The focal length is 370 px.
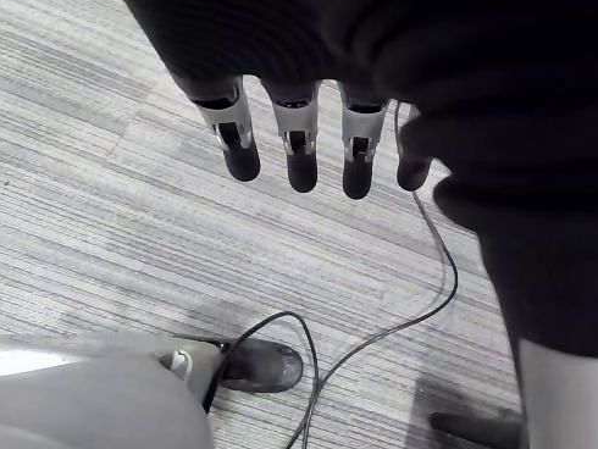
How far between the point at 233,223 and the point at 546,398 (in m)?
0.543

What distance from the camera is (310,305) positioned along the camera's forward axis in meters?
0.546

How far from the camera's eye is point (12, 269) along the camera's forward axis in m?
0.531

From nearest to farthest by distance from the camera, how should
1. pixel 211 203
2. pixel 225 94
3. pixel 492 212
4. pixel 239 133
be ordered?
1. pixel 492 212
2. pixel 225 94
3. pixel 239 133
4. pixel 211 203

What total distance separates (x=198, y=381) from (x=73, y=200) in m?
0.409

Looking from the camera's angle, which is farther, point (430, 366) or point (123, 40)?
point (123, 40)

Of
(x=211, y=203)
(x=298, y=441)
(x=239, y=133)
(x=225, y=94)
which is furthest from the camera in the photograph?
(x=211, y=203)

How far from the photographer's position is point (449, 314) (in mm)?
565

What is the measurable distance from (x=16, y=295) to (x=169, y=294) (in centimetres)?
18.9

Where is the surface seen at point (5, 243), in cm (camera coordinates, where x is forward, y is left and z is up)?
(54.0, 39.4, -2.6)

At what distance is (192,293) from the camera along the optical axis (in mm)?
536

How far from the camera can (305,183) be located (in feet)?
0.595

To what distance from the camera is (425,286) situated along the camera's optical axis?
57.8 centimetres

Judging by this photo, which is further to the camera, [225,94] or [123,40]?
[123,40]

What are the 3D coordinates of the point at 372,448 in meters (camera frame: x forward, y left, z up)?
(0.491, -0.103, -0.311)

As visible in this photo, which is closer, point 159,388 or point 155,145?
point 159,388

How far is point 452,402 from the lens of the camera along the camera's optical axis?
1.712ft

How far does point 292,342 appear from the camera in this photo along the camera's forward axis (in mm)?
526

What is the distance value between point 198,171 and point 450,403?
53.1 centimetres

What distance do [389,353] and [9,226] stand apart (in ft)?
1.860

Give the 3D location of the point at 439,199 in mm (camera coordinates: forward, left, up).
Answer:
(59, -24, 4)

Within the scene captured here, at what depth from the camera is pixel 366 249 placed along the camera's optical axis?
23.26 inches

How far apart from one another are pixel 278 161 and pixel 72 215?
0.310 m
